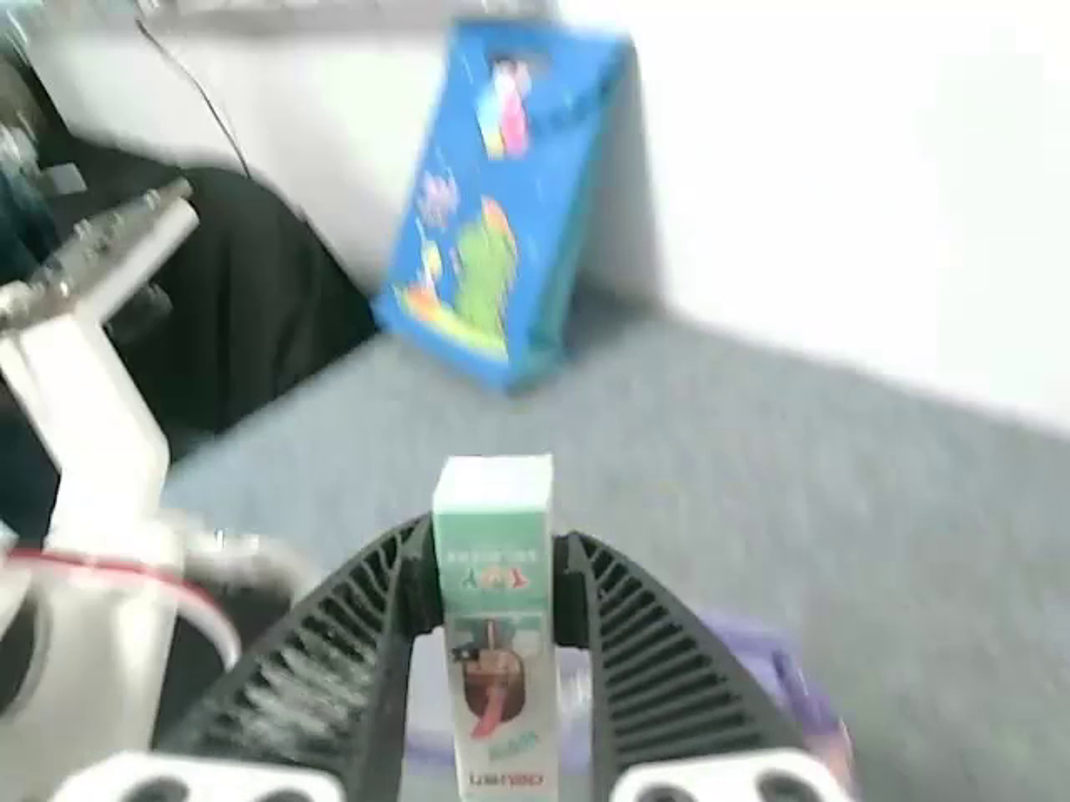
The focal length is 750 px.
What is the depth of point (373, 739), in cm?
8.2
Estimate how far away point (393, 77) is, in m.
0.784
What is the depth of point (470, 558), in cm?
11.6
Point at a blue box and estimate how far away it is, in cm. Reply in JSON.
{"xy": [500, 199], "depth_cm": 60.6}
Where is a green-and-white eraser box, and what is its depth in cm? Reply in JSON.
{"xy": [490, 562], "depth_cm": 11.6}
